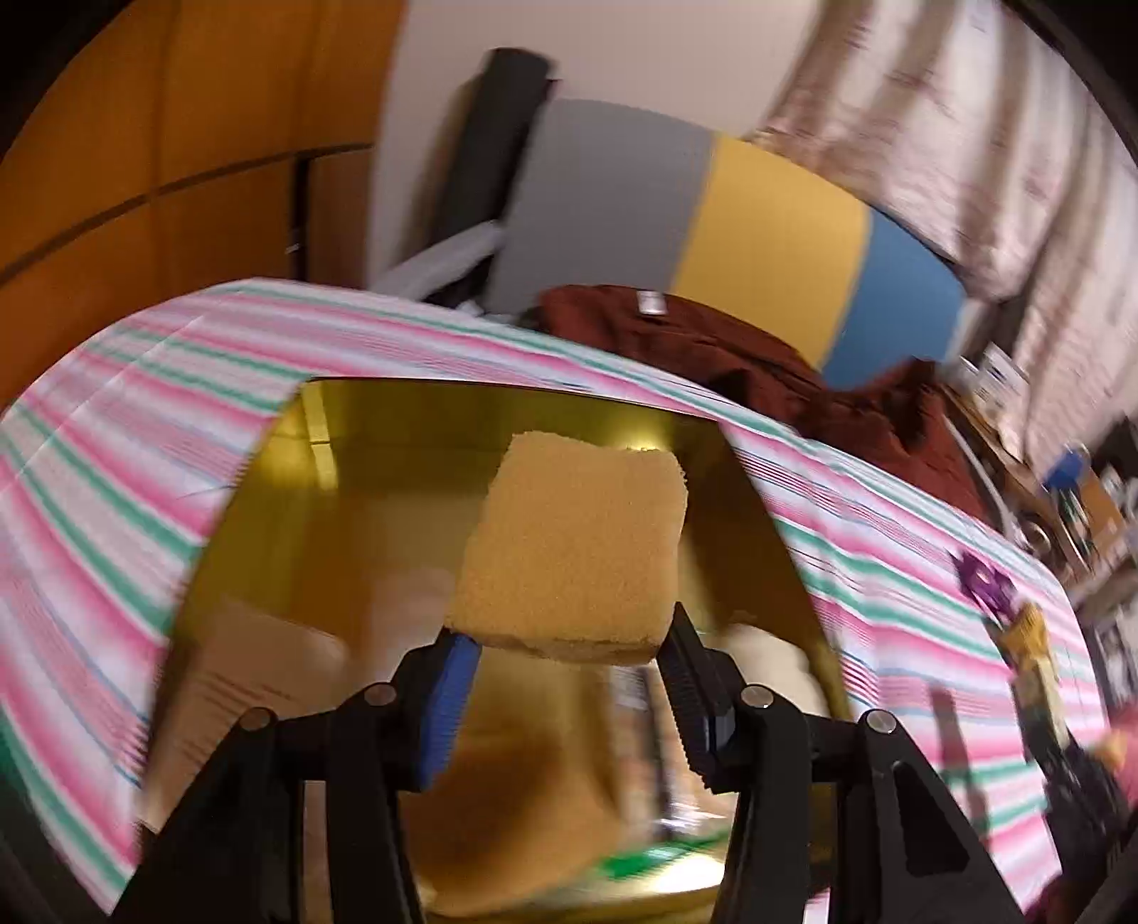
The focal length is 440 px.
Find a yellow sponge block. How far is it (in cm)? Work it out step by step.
Pixel: (570, 556)
Endpoints: (472, 534), (677, 564)
Size in pixels = √((677 - 472)² + (564 - 534)²) = 207 px
Actual size ≈ 5.2 cm
Depth = focal length × actual size / size in pixels = 440 × 5.2 / 207 = 11.1 cm
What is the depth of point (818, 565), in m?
0.28
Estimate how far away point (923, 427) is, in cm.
65.1
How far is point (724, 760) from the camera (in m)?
0.06
